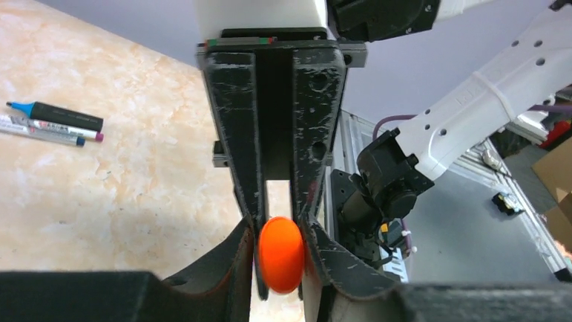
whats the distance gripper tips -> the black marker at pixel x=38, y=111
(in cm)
around 37.4 centimeters
